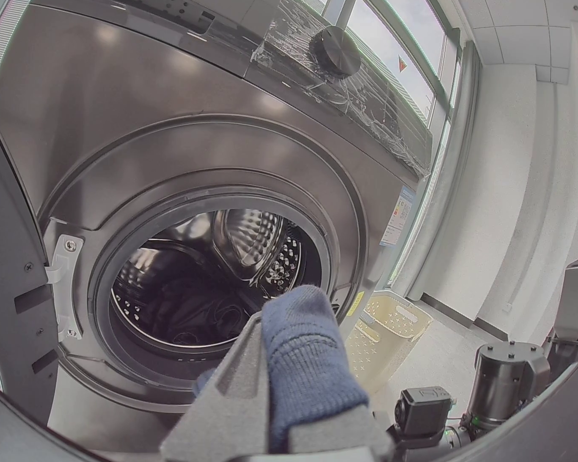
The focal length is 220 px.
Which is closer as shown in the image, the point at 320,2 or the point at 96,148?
the point at 96,148

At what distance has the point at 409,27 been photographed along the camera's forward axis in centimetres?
115.6

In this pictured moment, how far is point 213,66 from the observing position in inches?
5.58

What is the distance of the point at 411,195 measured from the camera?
1.225 feet

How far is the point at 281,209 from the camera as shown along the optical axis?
0.235 meters

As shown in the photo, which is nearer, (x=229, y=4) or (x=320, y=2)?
(x=229, y=4)

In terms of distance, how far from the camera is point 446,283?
1971mm

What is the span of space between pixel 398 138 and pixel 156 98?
12.06 inches

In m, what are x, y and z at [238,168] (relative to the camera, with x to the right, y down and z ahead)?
(-0.048, -0.060, 0.200)

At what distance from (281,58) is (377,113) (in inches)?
5.82

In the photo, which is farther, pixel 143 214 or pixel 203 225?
pixel 203 225

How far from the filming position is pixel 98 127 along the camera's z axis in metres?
0.120

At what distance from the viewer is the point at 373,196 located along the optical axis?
310 mm

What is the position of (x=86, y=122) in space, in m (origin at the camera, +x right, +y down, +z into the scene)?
(-0.155, -0.078, 0.113)

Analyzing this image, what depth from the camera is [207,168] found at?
18.5 centimetres

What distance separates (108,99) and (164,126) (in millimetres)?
51

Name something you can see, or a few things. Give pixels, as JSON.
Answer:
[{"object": "blue cloth", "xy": [306, 364]}]

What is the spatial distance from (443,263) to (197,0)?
8.395ft
